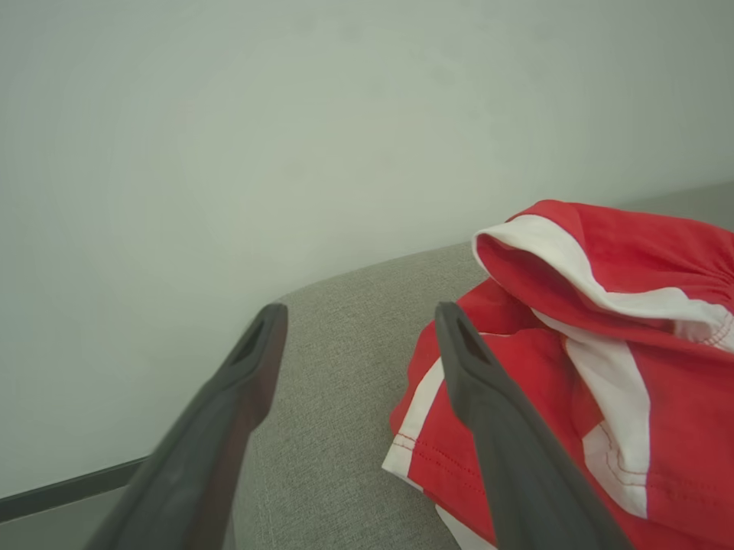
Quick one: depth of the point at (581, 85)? 16.6 in.
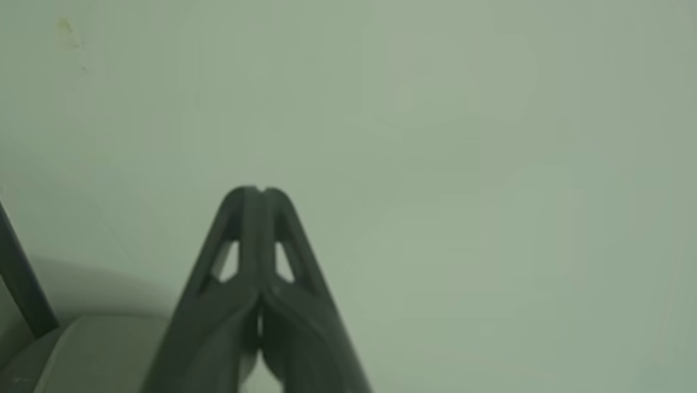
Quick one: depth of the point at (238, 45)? 21.5 in.
